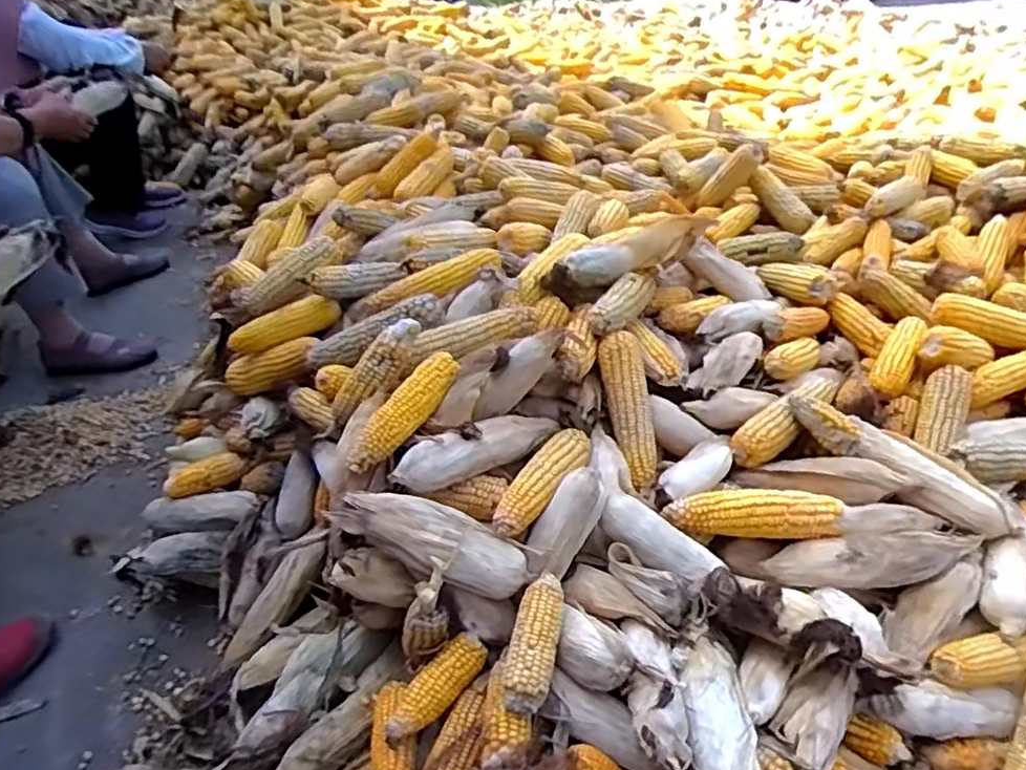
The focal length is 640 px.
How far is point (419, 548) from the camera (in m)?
0.626
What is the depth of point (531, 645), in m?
0.588
